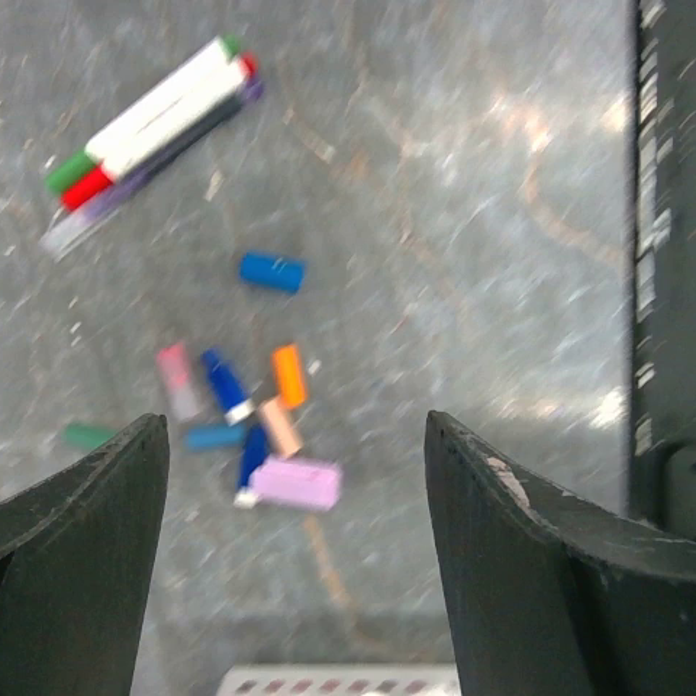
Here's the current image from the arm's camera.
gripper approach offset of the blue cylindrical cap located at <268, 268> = 15 centimetres
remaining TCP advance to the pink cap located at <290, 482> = 7 centimetres
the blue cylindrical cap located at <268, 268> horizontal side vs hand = Left
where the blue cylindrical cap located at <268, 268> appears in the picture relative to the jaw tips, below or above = Above
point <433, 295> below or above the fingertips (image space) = Above
